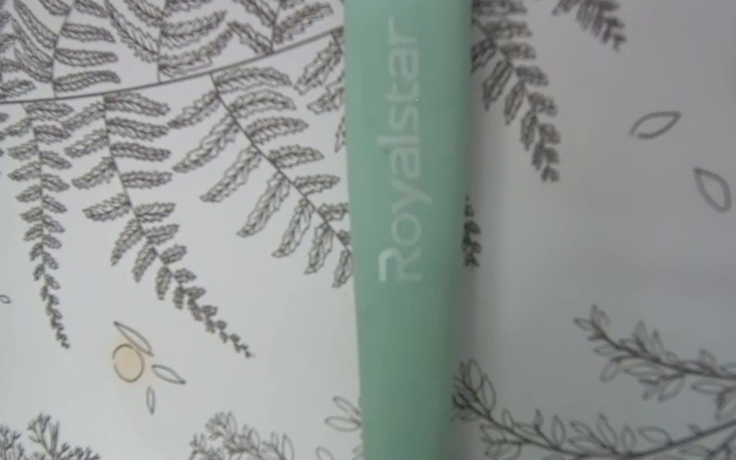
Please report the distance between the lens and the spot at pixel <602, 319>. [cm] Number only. 8.6
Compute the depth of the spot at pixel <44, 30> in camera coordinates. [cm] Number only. 11.7
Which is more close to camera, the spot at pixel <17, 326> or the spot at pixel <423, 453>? spot at pixel <423, 453>
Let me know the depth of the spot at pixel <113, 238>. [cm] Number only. 11.4
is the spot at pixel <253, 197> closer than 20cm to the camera yes
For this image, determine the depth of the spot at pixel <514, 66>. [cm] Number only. 8.8
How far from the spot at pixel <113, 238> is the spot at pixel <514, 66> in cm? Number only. 8.3
